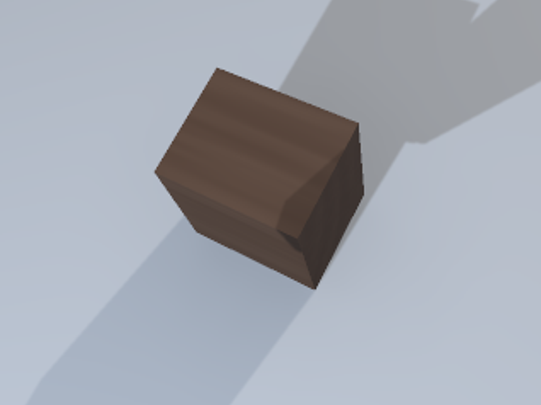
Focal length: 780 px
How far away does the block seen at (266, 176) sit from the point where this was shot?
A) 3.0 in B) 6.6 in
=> B)
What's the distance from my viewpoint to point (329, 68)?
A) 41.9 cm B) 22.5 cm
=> B)
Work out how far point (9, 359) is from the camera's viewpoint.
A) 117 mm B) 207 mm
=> B)
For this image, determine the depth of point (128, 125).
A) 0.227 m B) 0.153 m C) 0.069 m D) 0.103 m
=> A)
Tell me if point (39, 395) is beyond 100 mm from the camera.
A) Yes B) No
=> A)
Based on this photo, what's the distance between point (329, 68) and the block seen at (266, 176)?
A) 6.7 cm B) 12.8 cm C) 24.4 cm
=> A)
